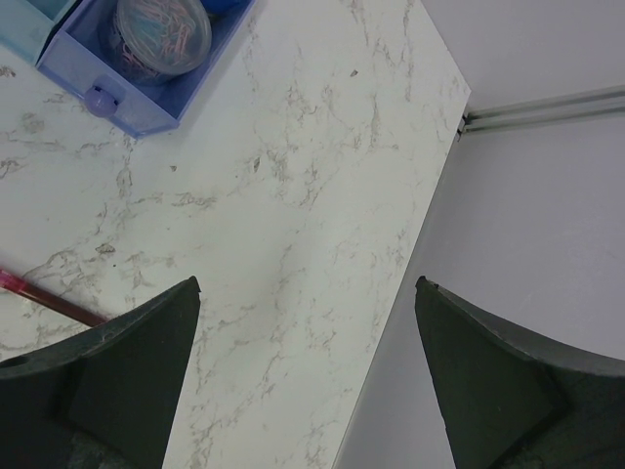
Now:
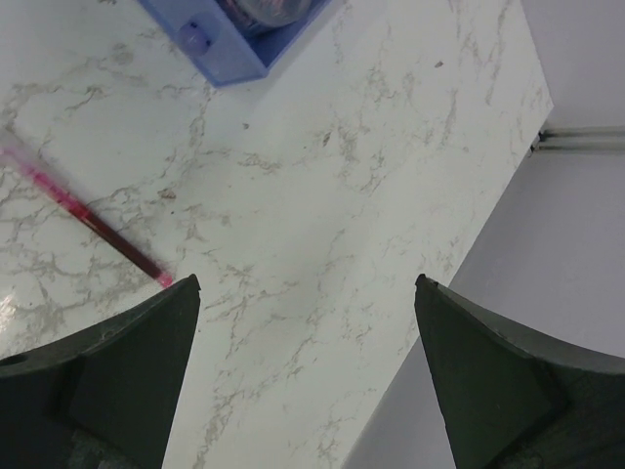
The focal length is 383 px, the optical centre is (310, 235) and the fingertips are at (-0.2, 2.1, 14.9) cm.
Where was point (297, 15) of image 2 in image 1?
[200, 59]
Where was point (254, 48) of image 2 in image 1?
[163, 98]
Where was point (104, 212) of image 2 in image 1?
[43, 280]
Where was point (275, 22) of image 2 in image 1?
[179, 70]
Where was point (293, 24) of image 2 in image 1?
[198, 68]
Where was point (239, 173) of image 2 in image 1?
[175, 214]
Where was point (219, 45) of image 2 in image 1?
[127, 103]
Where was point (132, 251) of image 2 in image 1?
[79, 312]
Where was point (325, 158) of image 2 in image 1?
[259, 183]
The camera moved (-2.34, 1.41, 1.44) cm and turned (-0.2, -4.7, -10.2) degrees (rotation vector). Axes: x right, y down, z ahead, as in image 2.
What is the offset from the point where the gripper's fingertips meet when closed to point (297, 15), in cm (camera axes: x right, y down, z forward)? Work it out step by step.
Match in image 1: (200, 59)
Lens distortion: small
Corrected for the turn = (200, 59) rotated by (0.2, 4.7, 10.2) degrees = (265, 47)
Disparity in x = 265 − 297 = -32 px
Pixels from centre = 265 − 310 = -45 px
Depth = (focal length × move right − pixels from centre × move ahead) / disparity = (383 × (-2.34) − (-45) × 1.44) / (-32) = (-896.22 − (-64.8)) / (-32) = -831.42 / (-32) = 26.0 cm
Right of the camera ≈ -0.9 cm
Down from the camera ≈ -15.1 cm
Offset = (right, down, depth) − fingertips = (-0.9, -15.1, 26.0) − (-0.2, 2.1, 14.9) = (-0.7, -17.2, 11.1) cm
Between the fingers? no
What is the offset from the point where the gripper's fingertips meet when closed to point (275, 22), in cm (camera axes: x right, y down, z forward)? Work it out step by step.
Match in image 1: (179, 70)
Lens distortion: small
Corrected for the turn = (179, 70) rotated by (0.2, 4.7, 10.2) degrees = (243, 54)
Disparity in x = 243 − 275 = -32 px
Pixels from centre = 243 − 310 = -67 px
Depth = (focal length × move right − pixels from centre × move ahead) / disparity = (383 × (-2.34) − (-67) × 1.44) / (-32) = (-896.22 − (-96.48)) / (-32) = -799.74 / (-32) = 25.0 cm
Right of the camera = (x − centre x) × depth / focal length = (275 − 310) × 25.0 / 383 = -2.3 cm
Down from the camera = (y − centre y) × depth / focal length = (22 − 235) × 25.0 / 383 = -13.9 cm
Offset = (right, down, depth) − fingertips = (-2.3, -13.9, 25.0) − (-0.2, 2.1, 14.9) = (-2.1, -16.0, 10.1) cm
Between the fingers? no
